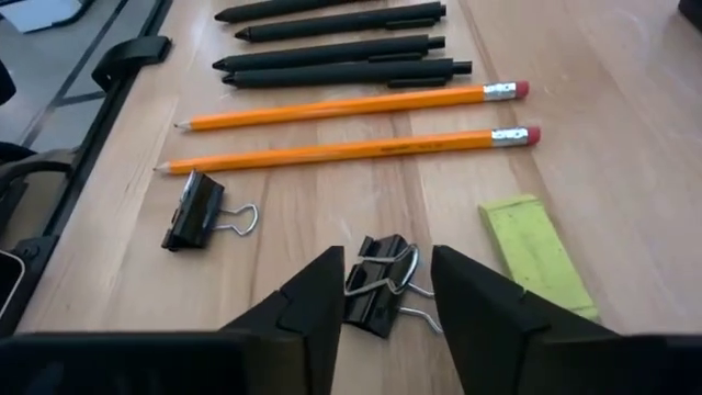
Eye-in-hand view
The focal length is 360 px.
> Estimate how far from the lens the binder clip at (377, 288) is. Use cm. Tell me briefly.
Around 12.1 cm.
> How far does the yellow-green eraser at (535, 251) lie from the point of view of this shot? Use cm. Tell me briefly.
Close to 12.2 cm.
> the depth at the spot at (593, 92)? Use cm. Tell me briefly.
I'd estimate 16.0 cm.
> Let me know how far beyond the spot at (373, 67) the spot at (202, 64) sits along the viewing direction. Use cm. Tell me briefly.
The spot at (202, 64) is farther by 5.0 cm.
